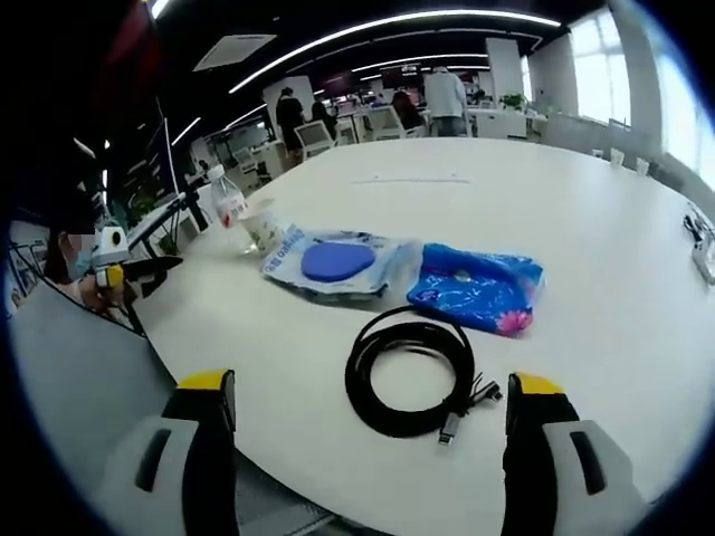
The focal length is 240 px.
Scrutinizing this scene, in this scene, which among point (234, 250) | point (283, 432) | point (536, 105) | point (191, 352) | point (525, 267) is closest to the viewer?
point (283, 432)

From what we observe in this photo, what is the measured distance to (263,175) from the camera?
411.0 centimetres

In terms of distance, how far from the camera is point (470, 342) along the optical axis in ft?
0.630

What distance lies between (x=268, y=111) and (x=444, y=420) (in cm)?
622.5

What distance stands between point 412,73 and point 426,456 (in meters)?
3.661

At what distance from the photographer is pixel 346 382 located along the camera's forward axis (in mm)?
183

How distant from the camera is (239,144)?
4452mm

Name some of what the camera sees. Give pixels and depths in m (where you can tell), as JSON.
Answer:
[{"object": "blue crinkly packet", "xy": [477, 288], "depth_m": 0.218}, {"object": "white table", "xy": [603, 257]}, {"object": "cable", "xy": [410, 374]}]

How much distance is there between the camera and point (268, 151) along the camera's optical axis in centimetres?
362.7

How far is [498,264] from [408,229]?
166 mm

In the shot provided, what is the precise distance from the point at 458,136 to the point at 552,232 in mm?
2673

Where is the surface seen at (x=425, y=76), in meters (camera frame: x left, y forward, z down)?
(-0.658, 1.967, -2.241)

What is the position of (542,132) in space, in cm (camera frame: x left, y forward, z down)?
(-261.9, 233.8, -208.2)

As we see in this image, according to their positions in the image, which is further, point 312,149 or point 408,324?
point 312,149

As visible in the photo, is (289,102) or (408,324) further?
(289,102)

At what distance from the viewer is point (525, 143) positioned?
0.732 metres

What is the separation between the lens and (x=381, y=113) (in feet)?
7.596

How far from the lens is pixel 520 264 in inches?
8.26
